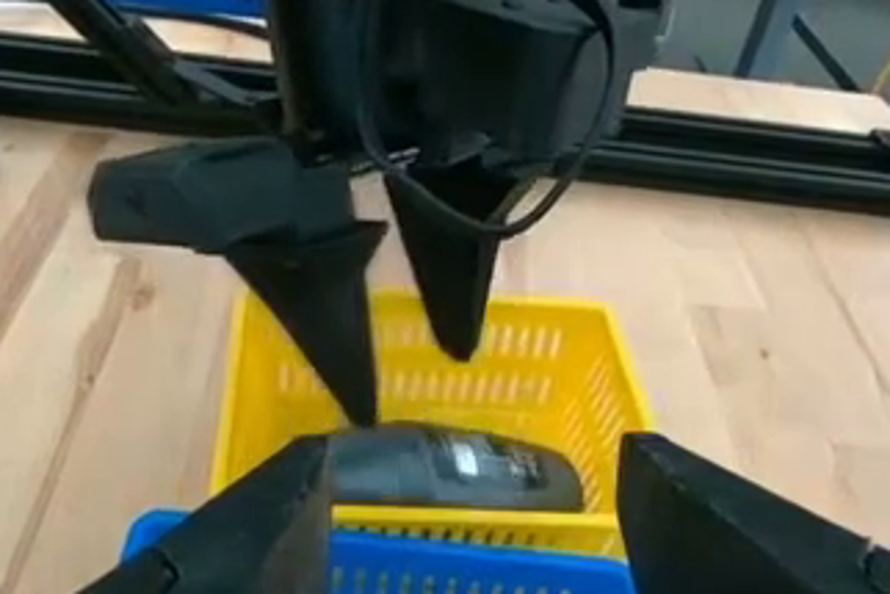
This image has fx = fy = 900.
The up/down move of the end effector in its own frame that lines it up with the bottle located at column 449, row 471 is 10 centimetres down.
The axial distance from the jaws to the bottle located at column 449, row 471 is 18 centimetres.
